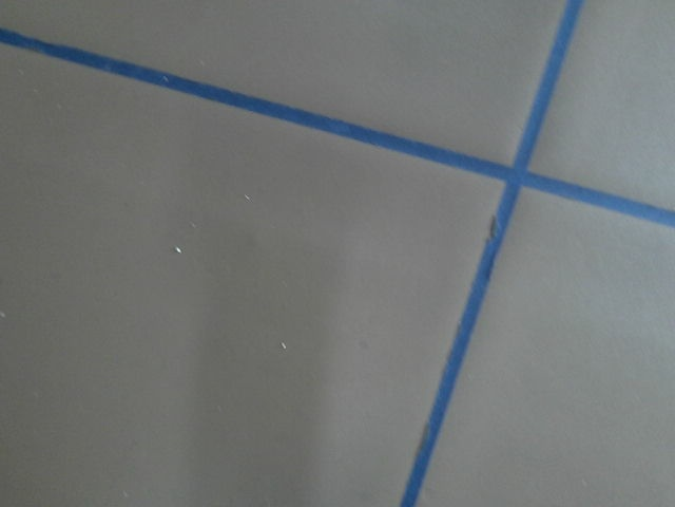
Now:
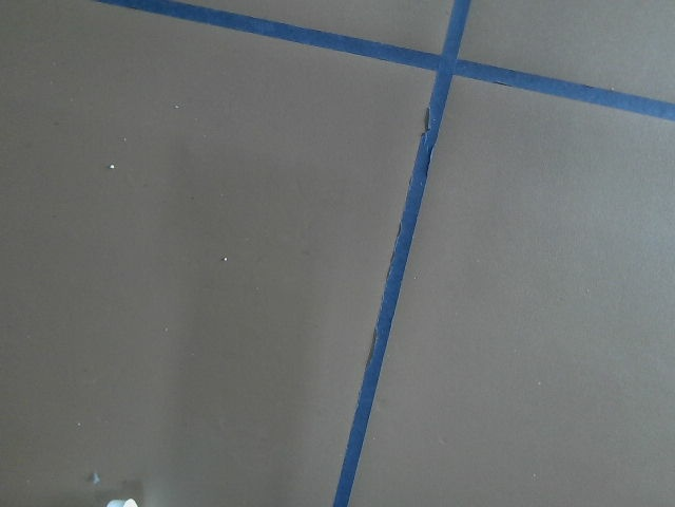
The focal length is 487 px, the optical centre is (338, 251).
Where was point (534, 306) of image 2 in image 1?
[585, 413]
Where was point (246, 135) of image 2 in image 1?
[315, 228]
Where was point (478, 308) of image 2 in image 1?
[530, 411]
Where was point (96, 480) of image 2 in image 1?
out of view
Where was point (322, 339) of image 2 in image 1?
[375, 428]
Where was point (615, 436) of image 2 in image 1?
out of view
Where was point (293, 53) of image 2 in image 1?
[367, 153]
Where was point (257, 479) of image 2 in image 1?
out of view
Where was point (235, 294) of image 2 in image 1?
[294, 377]
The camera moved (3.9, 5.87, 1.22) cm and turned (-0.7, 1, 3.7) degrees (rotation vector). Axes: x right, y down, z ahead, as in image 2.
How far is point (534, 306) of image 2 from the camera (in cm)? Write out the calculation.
Match in image 1: (585, 413)
Lens distortion: small
Corrected for the turn = (585, 413) rotated by (0.7, -1, -3.7) degrees = (583, 389)
Shift in y = 389 - 306 = 83 px
Pixels from centre = 389 - 251 = 138 px
Depth = (focal length * move down - pixels from centre * move ahead) / shift = (487 * 5.87 - 138 * 1.22) / 83 = (2858.69 - 168.36) / 83 = 2690.33 / 83 = 32.4 cm
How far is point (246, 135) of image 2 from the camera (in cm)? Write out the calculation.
Match in image 1: (315, 228)
Lens distortion: small
Corrected for the turn = (315, 228) rotated by (0.7, -1, -3.7) degrees = (305, 224)
Shift in y = 224 - 135 = 89 px
Pixels from centre = 224 - 251 = -27 px
Depth = (focal length * move down - pixels from centre * move ahead) / shift = (487 * 5.87 - (-27) * 1.22) / 89 = (2858.69 - (-32.94)) / 89 = 2891.63 / 89 = 32.5 cm
